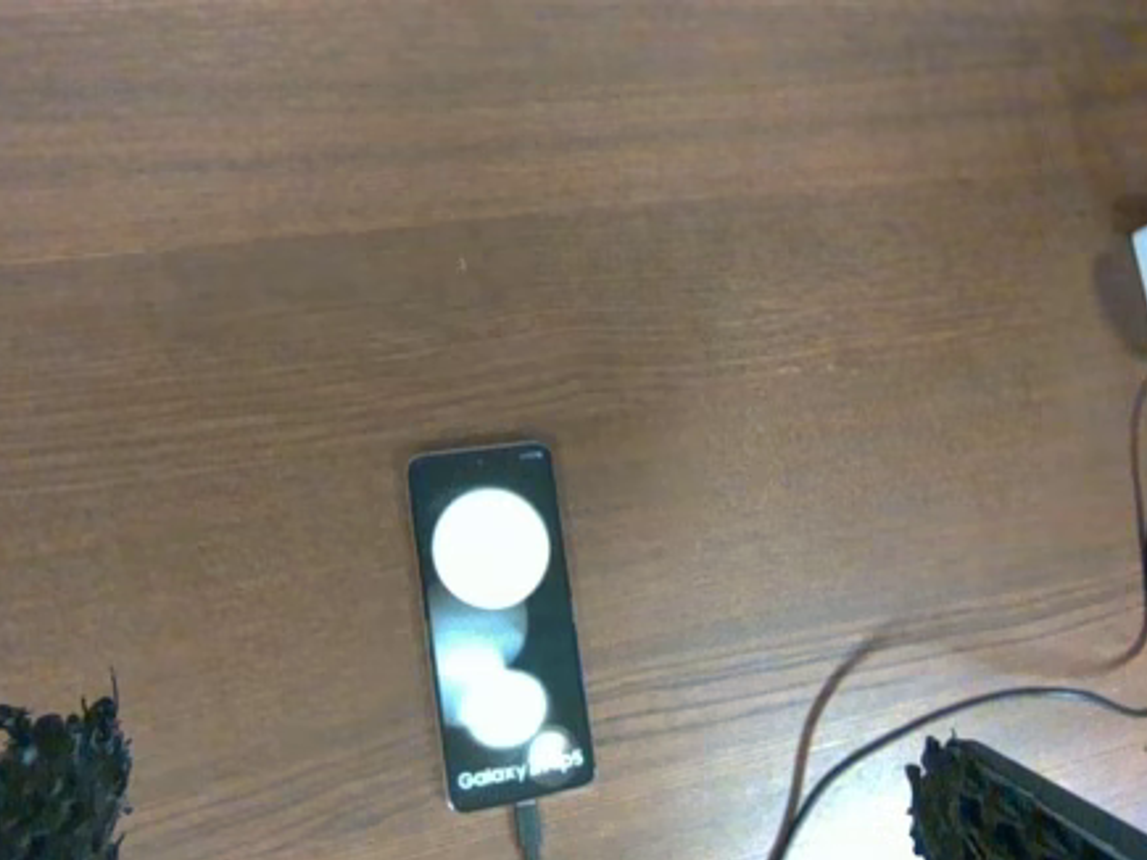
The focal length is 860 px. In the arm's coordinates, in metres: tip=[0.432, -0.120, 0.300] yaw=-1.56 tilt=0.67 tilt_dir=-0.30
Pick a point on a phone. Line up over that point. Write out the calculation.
Phone: pixel (486, 489)
Where the gripper would land: (374, 662)
Error right in the picture ≈ 0.049 m
Error up in the picture ≈ 0.080 m
Picture right, in the arm's axes = (cos(yaw), sin(yaw)) = (cos(-1.56), sin(-1.56)) = (0.011, -1.000)
Picture up, in the arm's axes = (-sin(yaw), cos(yaw)) = (1.000, 0.011)
Move = error right × picture right + error up × picture up = 0.049 × (0.011, -1.000) + 0.080 × (1.000, 0.011) = (0.081, -0.048) m
New position = tip + move = (0.432, -0.120) + (0.081, -0.048) = (0.513, -0.168) m
Length of the move = √(0.081² + (-0.048)²) = 0.094 m
Lined up before moving (within 0.02 m)? 0.094 ≥ 0.02, so no
